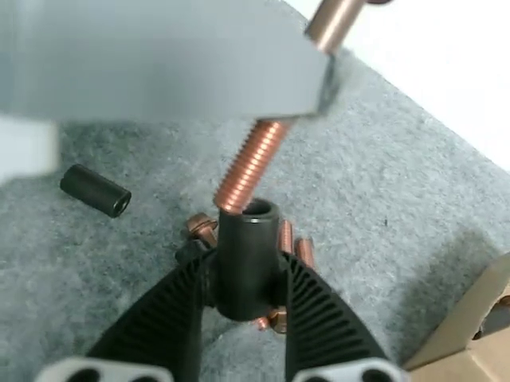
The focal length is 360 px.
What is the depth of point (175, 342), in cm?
8.4
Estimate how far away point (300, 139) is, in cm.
30.6
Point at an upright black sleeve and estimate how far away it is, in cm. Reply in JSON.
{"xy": [248, 255], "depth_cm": 11.2}
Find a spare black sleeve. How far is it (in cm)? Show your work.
Position in the image: (96, 192)
Opposite edges: (87, 205), (103, 176)
Size in the image = sqrt((103 - 87)^2 + (205 - 176)^2) = 33 px
Real size ≈ 1.8 cm
Distance from the camera = focal length * real size / size in the image = 360 * 1.8 / 33 = 19.6 cm
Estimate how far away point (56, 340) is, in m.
0.16
